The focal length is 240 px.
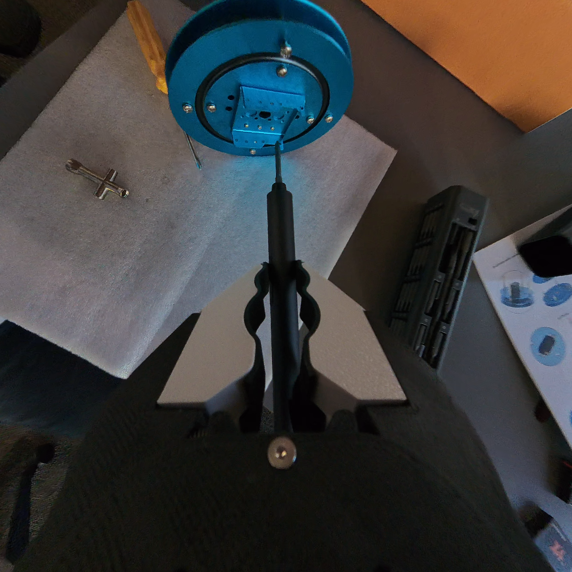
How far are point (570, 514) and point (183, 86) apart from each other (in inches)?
20.33

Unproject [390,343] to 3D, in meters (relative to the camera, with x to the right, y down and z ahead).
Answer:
(0.035, 0.019, 0.081)

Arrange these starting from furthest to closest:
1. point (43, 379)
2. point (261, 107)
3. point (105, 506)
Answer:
point (43, 379) → point (261, 107) → point (105, 506)

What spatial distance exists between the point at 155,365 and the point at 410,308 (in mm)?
202

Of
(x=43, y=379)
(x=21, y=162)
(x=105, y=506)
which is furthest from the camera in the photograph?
(x=43, y=379)

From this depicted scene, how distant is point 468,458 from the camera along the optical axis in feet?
0.173

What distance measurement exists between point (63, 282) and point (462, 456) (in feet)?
0.860

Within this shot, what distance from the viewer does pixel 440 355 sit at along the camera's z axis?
20.0cm

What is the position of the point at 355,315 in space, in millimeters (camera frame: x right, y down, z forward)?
(27, 12, 93)

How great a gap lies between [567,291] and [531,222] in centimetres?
8.5

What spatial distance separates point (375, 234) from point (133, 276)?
0.225m

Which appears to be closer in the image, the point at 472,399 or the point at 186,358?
the point at 186,358

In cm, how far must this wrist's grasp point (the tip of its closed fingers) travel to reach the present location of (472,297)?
22.4

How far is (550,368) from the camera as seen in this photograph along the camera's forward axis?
252mm

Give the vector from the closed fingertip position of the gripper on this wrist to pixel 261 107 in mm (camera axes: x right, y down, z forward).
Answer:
(-14, -99, -1)

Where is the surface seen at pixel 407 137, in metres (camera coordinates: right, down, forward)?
(0.129, -0.157, 0.254)

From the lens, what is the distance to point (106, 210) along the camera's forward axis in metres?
0.201

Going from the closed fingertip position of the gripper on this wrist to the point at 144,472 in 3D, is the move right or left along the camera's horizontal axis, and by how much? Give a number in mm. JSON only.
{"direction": "left", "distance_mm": 26}

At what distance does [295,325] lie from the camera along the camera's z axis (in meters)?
0.138

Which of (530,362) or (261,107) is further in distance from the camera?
(530,362)

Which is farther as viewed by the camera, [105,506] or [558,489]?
[558,489]

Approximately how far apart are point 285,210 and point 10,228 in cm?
22.3

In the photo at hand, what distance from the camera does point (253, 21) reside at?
109mm

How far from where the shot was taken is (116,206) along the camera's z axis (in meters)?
0.203

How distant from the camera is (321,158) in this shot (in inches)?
9.23

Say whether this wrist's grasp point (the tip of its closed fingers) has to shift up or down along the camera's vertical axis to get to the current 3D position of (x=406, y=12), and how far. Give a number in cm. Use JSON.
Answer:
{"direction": "up", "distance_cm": 26.2}

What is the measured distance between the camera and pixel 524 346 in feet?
0.830
